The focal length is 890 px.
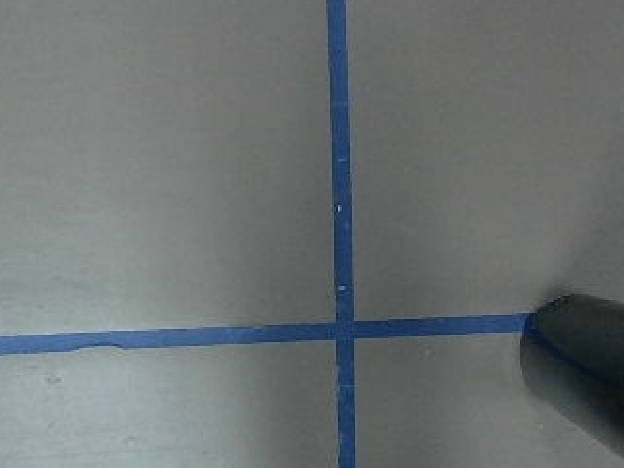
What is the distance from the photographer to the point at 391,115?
48.7 cm

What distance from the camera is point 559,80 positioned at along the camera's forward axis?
19.56 inches

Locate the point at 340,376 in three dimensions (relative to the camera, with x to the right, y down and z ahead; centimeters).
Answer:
(1.6, 7.9, 49.2)

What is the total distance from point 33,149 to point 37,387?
0.417ft

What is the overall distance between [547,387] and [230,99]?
22.3cm

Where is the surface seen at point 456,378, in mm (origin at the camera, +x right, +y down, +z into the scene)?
(81, 81, 501)

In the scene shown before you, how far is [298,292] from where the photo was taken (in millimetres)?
487

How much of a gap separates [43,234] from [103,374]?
0.08m

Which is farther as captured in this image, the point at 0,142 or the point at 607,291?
the point at 607,291

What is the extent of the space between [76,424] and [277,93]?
209 millimetres

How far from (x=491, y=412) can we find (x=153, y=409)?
0.19 meters

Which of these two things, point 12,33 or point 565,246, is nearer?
point 12,33

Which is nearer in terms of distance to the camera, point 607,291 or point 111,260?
point 111,260

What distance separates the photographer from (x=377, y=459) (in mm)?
498

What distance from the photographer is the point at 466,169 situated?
19.45 inches

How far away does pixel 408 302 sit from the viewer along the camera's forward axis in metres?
0.49

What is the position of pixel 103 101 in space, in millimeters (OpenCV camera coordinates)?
(-110, -69, 469)

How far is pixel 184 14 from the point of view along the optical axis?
0.47 metres

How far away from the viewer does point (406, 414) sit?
1.634ft

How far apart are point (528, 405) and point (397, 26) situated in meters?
0.22

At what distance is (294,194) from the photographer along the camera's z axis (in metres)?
0.48
